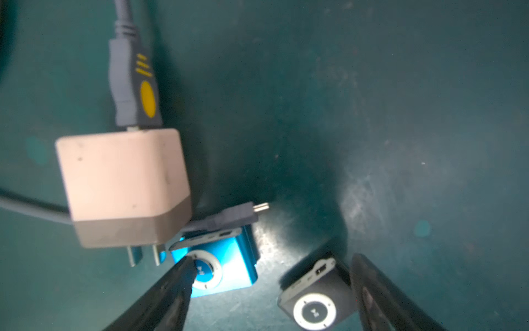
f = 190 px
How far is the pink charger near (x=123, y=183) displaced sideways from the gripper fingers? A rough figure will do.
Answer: 6 centimeters to the left
